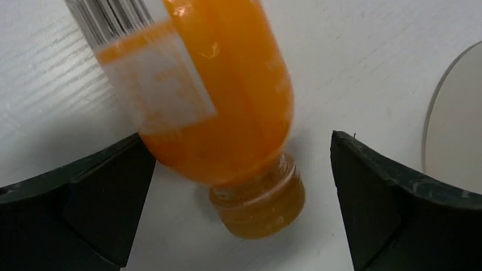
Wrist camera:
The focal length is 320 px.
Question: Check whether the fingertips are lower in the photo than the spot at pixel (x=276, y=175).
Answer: No.

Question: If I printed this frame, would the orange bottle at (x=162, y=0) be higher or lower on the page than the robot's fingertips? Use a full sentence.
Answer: The orange bottle at (x=162, y=0) is higher in the frame.

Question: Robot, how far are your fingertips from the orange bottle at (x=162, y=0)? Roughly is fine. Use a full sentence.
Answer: Distance from the claw tips to the orange bottle is estimated at 79mm.

